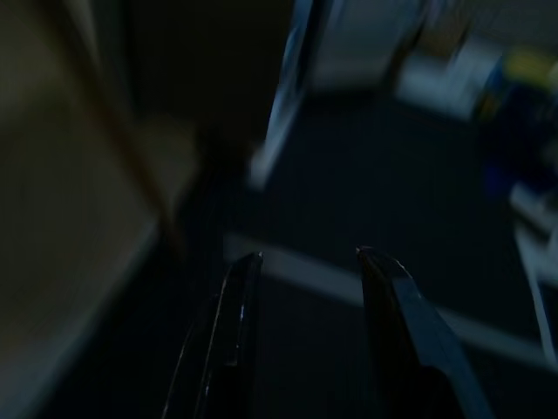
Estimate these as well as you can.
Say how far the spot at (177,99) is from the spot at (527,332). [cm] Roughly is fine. 109 cm
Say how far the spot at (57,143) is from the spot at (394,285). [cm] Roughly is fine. 94 cm
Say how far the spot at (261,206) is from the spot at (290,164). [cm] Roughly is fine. 19 cm
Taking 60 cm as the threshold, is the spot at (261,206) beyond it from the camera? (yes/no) yes
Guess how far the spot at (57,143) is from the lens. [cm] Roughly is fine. 83 cm
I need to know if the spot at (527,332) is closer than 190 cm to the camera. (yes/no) yes
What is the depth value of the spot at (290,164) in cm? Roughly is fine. 104 cm
